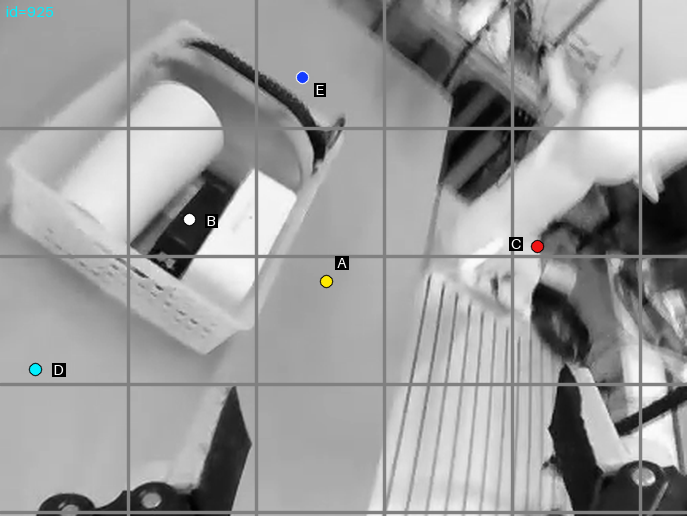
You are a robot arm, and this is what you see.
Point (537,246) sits 943 mm from the camera.
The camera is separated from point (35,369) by 363 mm.
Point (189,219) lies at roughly 453 mm from the camera.
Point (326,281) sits 579 mm from the camera.
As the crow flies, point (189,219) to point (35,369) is 171 mm.
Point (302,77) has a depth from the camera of 755 mm.
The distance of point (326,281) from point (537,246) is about 505 mm.
